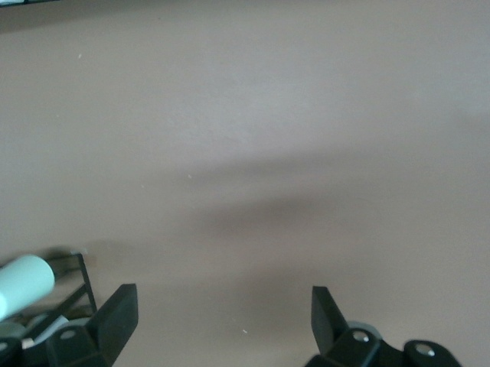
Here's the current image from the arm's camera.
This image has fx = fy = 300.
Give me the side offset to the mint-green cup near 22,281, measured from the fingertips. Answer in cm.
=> 32.6 cm left
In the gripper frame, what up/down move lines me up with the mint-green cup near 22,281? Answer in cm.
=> 11.9 cm down
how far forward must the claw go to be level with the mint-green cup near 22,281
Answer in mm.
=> 272 mm
